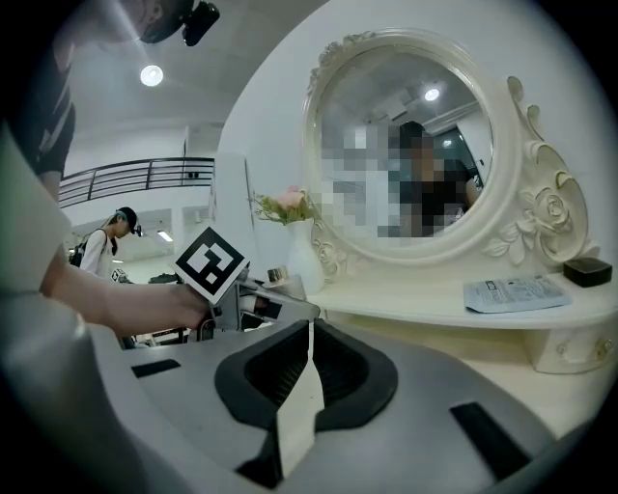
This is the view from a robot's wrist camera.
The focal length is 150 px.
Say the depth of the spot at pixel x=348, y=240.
355 millimetres.
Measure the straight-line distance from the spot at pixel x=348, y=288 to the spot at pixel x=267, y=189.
694 millimetres.
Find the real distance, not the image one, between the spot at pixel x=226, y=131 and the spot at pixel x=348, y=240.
2797 millimetres.
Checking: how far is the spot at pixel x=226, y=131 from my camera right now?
1825 millimetres.
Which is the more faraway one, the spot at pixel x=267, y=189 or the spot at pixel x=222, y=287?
The spot at pixel x=267, y=189.
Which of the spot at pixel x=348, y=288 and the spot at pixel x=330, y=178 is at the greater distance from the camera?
The spot at pixel x=330, y=178.
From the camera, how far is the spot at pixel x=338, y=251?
402 millimetres.
